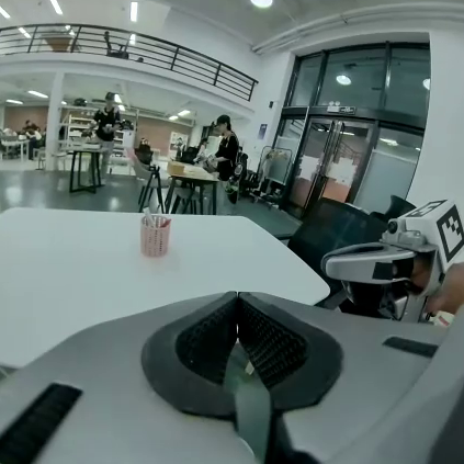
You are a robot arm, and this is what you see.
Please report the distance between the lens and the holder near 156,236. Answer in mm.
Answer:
Depth: 426 mm.
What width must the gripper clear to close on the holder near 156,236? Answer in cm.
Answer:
Around 7.7 cm, I'd say.
